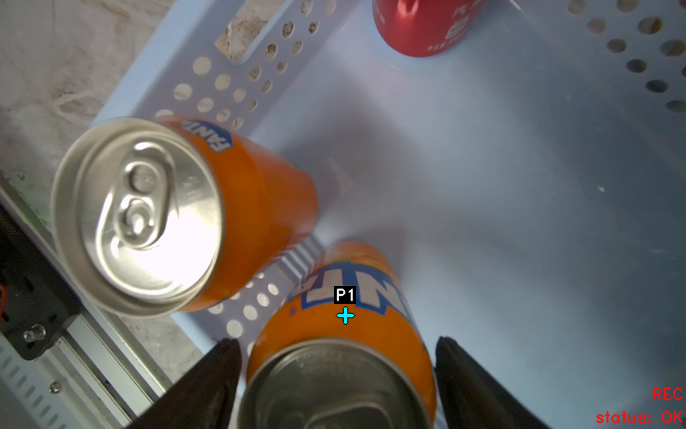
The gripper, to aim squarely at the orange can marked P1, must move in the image up.
